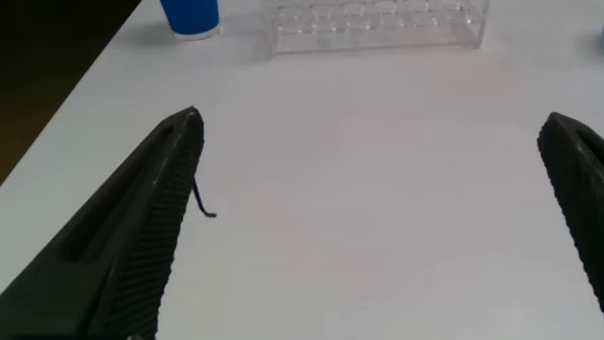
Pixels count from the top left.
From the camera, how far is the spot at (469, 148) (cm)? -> 35.3 centimetres.
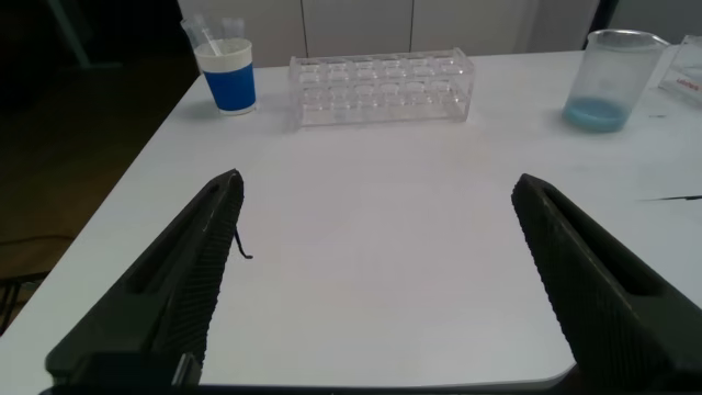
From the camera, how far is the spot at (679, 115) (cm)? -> 47.1 centimetres.
